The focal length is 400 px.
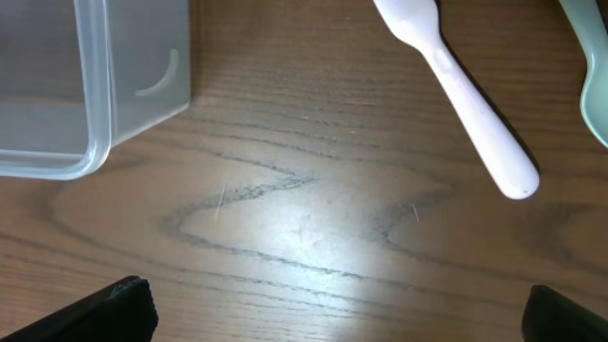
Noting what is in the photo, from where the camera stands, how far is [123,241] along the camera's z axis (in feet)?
0.95

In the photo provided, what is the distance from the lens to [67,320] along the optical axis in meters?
0.07

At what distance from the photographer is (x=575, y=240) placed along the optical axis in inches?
8.87

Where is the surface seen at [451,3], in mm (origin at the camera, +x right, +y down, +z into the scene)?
(76, -87, 201)

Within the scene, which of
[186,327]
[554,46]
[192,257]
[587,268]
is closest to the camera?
[554,46]

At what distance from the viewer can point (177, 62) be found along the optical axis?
241 mm

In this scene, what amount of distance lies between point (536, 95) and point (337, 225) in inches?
5.38

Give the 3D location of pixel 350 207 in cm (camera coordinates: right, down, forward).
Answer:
(2.9, 2.3, 24.8)

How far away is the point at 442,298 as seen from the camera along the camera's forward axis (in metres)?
0.25

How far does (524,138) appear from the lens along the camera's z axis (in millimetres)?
214

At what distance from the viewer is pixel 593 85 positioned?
19.2 cm

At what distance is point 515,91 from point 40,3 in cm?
27.9

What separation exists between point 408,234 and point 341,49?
0.388ft

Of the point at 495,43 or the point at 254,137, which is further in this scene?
the point at 254,137

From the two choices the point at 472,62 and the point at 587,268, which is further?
the point at 587,268

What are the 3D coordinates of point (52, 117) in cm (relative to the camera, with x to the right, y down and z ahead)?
(-16.3, -3.5, 26.9)

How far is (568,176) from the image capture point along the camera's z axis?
0.21 m

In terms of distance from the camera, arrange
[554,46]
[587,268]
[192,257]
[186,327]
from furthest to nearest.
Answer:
[186,327]
[192,257]
[587,268]
[554,46]

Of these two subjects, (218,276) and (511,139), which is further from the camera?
(218,276)

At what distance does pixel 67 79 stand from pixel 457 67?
9.26 inches

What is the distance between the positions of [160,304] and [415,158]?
0.697 feet

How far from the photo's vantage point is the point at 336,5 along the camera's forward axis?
8.40 inches

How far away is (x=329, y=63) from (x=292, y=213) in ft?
0.32
